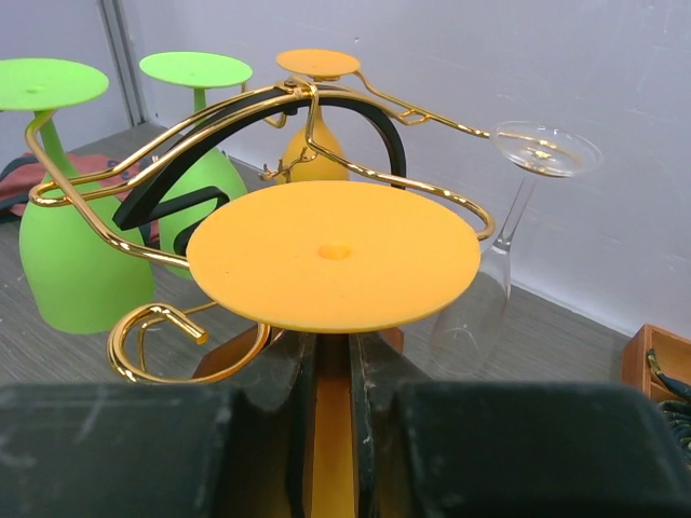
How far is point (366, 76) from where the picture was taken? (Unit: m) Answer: 0.546 m
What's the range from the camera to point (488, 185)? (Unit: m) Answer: 0.532 m
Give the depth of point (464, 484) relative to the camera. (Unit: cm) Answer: 2.9 cm
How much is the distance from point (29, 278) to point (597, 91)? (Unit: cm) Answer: 51.8 cm
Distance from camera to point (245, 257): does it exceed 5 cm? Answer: Yes
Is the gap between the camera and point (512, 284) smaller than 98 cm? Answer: Yes
